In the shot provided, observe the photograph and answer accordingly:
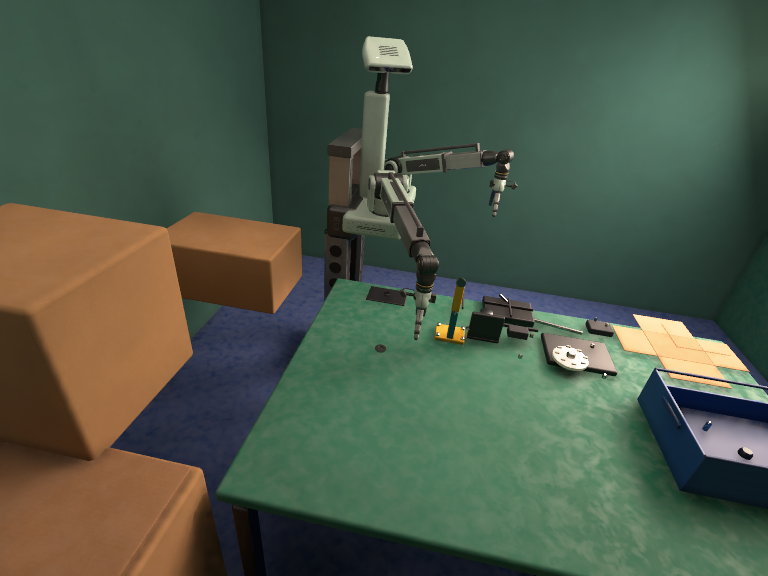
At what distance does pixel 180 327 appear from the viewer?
4.329 feet

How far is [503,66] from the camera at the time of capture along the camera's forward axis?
2.774 metres

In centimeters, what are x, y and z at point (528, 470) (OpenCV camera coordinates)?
(41.7, 52.7, 119.3)

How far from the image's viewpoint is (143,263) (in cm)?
110.4

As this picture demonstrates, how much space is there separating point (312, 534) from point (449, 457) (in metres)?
0.868

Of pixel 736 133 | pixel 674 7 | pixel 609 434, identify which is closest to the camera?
pixel 609 434

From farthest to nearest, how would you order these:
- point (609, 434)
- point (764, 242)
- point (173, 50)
point (764, 242) → point (173, 50) → point (609, 434)

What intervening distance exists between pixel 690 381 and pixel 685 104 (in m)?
2.077

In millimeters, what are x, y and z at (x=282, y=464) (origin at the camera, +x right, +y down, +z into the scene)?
(-281, 489, 1145)

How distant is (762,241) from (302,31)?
11.959 feet

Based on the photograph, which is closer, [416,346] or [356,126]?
[416,346]

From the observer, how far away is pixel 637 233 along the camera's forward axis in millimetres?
3164

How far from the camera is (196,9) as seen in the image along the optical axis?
221.5 cm

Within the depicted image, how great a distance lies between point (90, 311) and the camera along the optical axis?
956 millimetres

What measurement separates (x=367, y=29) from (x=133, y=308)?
2.553m

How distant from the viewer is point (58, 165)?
1582 mm

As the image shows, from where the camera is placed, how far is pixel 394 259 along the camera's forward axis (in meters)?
3.651

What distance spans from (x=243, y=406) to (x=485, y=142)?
7.917 feet

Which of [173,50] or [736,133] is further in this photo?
[736,133]

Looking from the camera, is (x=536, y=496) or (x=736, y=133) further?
(x=736, y=133)

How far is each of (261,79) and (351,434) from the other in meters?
2.793

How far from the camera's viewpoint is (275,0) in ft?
9.251

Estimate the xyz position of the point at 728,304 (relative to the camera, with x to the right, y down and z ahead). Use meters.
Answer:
(2.722, 0.130, 3.266)
